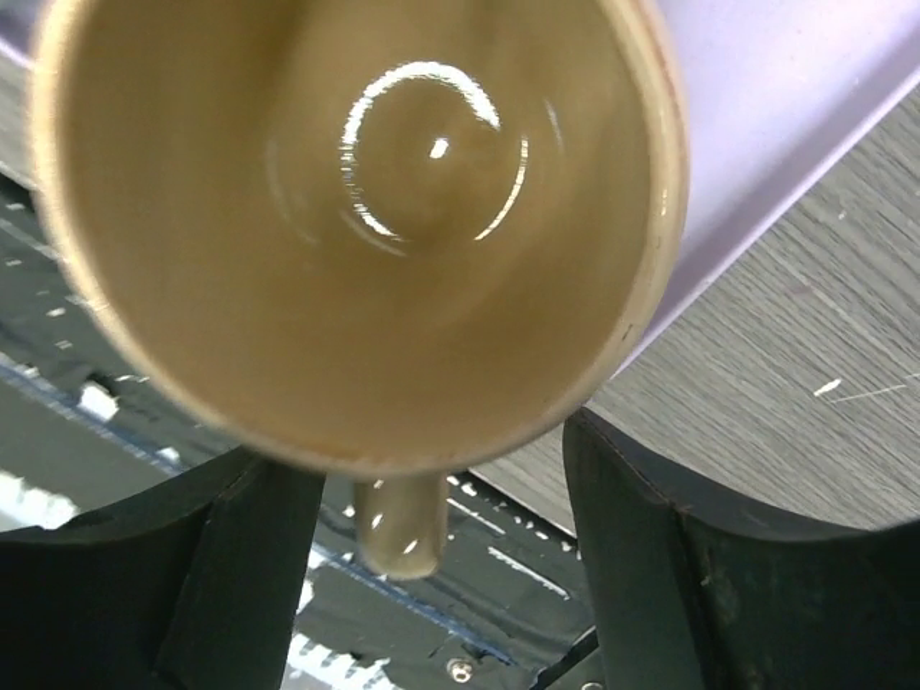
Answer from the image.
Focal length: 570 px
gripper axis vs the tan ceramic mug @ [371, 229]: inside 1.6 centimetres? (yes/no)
no
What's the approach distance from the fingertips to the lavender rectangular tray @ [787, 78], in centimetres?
about 6.0 centimetres
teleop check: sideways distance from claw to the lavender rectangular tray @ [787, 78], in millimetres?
right: 86 millimetres
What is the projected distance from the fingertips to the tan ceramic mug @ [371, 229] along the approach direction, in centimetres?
about 3.6 centimetres
